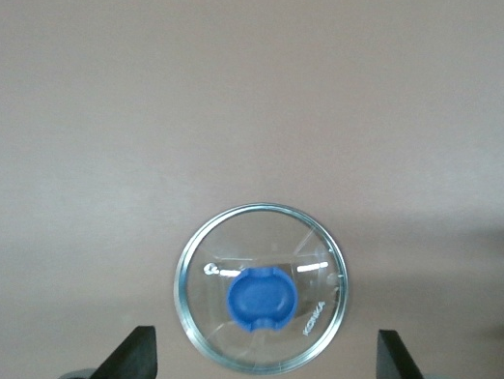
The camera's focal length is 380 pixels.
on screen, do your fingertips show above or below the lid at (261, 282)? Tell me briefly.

In the picture, the fingertips are below the lid at (261, 282).

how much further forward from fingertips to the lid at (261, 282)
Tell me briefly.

About 16.5 cm, forward only.

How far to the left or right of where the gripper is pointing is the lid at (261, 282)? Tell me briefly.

Best guess: 1.6 cm left.

